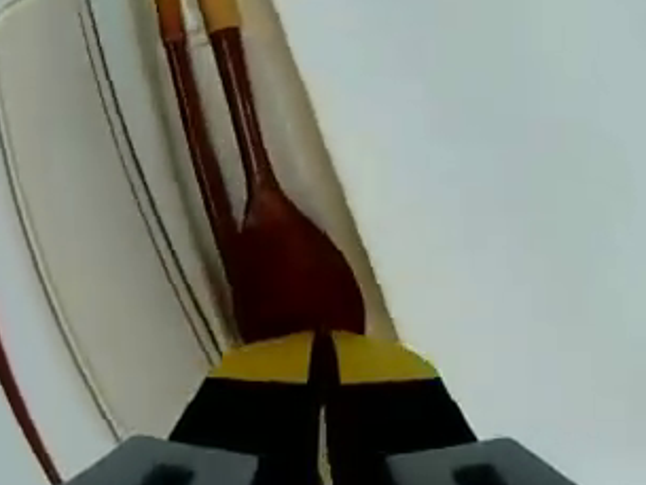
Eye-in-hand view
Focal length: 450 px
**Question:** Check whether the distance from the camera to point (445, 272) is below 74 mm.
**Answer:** no

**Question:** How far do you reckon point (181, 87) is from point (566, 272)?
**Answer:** Approximately 164 mm.

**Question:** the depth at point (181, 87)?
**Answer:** 146 mm, roughly.

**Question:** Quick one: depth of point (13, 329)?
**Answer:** Depth: 149 mm.

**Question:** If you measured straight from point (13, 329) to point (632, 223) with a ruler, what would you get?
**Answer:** Just about 262 mm.

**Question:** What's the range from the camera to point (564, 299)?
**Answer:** Somewhere near 161 mm.

